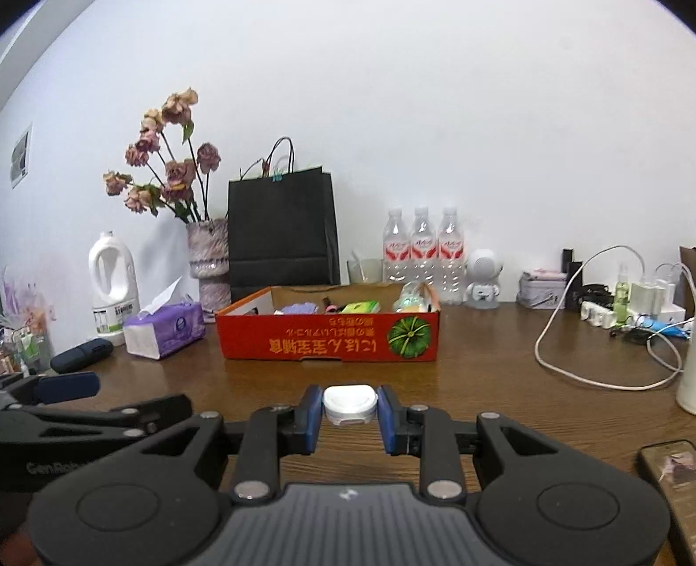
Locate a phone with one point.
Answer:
[676, 478]

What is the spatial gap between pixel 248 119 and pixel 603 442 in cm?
99.6

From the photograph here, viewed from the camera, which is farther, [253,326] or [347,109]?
[347,109]

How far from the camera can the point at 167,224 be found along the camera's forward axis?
3.062ft

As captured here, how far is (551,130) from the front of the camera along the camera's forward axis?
636mm

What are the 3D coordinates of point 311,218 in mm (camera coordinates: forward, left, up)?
(703, 79, 140)

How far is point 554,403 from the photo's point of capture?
28.2 cm

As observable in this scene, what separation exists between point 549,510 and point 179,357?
557 mm

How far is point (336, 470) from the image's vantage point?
229mm

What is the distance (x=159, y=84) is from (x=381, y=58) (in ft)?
2.51

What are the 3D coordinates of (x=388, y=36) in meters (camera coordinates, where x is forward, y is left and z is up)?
(0.684, -0.105, 0.658)

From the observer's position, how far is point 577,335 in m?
0.46

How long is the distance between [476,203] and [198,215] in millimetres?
683

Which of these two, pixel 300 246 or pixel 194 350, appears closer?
pixel 194 350

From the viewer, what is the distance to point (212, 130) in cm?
84.2

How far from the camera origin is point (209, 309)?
733 mm

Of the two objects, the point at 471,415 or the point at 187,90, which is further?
the point at 187,90

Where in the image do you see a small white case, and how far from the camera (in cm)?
(349, 403), 12.6 cm

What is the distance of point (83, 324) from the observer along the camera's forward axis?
1.15 meters
